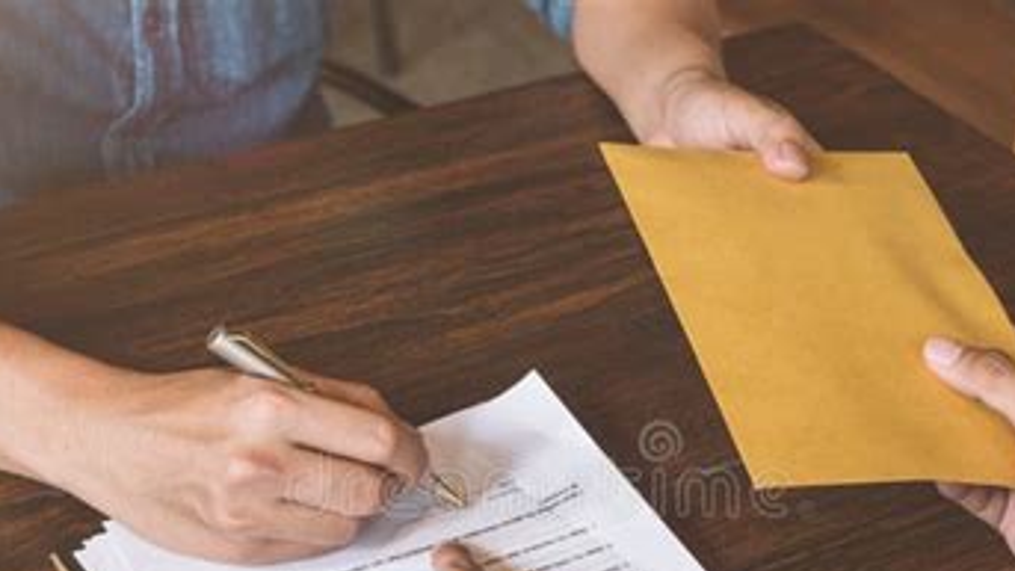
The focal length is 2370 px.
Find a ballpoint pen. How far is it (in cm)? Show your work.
Pixel: (285, 374)
Edge pixels: (214, 329), (466, 504)
Apparent size = sqrt((466 - 214)^2 + (504 - 329)^2) = 307 px
Actual size ≈ 12.5 cm
Distance = focal length * actual size / apparent size = 2370 * 12.5 / 307 = 96.5 cm
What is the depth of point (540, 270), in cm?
110.1
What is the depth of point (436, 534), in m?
0.957
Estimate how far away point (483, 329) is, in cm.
106.4
